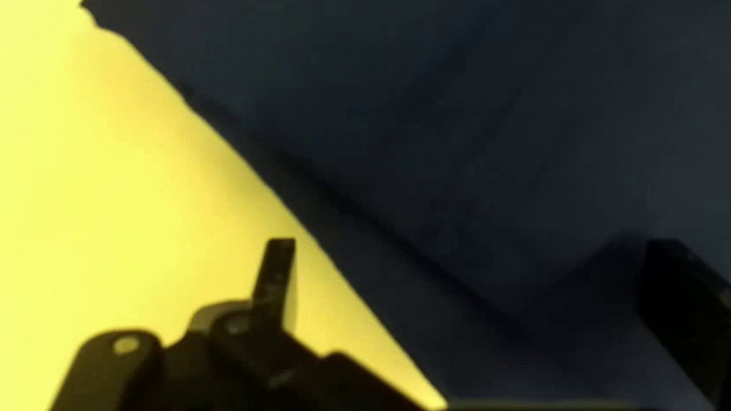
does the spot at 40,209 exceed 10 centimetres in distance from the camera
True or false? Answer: True
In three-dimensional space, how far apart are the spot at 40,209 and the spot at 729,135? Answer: About 22 centimetres.
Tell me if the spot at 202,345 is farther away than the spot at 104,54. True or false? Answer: False
